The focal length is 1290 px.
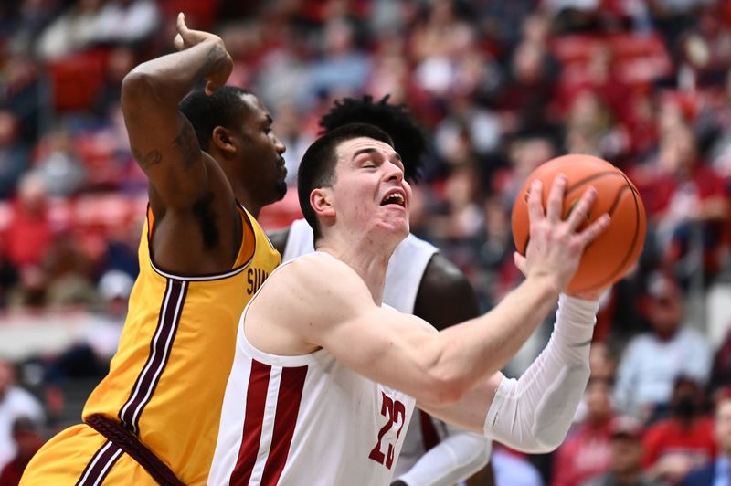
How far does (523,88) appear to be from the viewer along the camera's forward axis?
14305 millimetres

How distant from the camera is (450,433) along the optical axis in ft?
17.2

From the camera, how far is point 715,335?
10102mm

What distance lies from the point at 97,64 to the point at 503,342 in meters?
15.8

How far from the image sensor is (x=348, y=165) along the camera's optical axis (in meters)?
3.92

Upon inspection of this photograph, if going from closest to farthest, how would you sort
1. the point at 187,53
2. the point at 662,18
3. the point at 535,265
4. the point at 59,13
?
the point at 535,265
the point at 187,53
the point at 662,18
the point at 59,13

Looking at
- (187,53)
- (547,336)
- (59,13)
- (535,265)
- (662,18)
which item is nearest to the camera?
(535,265)

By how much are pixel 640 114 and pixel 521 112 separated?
144 cm

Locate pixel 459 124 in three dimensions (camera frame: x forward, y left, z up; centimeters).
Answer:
(1381, -100, 127)

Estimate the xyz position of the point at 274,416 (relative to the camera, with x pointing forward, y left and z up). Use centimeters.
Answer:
(364, 26, -49)

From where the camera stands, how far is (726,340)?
364 inches

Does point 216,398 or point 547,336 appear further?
point 547,336

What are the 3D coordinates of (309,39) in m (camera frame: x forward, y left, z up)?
(18.30, 0.80, 2.89)

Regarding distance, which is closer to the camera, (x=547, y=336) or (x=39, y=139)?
(x=547, y=336)

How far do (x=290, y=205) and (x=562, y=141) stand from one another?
280 cm

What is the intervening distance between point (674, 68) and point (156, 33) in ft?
26.0

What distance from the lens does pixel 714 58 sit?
505 inches

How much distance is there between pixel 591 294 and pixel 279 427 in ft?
3.12

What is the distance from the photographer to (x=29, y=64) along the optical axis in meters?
18.4

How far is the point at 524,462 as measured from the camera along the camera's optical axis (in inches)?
365

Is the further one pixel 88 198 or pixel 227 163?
pixel 88 198

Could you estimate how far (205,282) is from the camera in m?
4.19

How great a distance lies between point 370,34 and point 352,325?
14038mm
